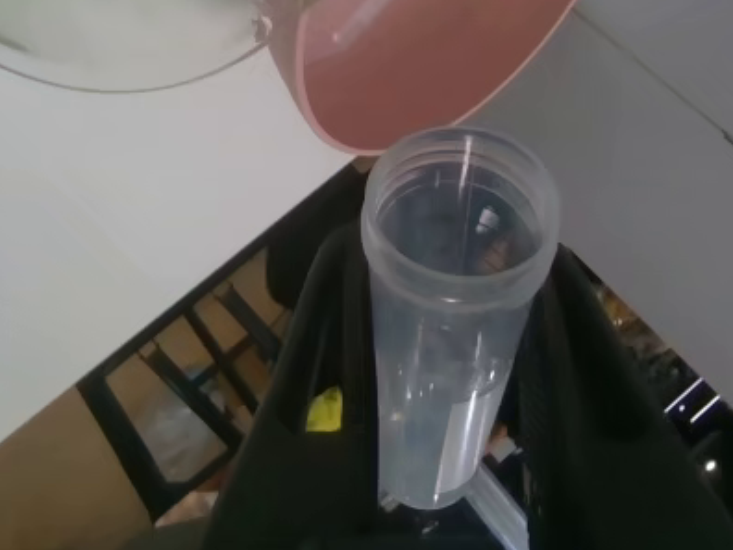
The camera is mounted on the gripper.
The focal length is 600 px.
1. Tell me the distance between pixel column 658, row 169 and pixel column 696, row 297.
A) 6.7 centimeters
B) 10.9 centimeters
B
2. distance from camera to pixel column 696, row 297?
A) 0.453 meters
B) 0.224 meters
A
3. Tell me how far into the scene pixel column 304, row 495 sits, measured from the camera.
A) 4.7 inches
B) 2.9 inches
B
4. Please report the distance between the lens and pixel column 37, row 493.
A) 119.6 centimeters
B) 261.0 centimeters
A
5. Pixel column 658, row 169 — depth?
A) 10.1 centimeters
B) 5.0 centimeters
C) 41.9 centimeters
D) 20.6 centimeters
C
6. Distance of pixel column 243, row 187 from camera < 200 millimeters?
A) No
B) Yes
A
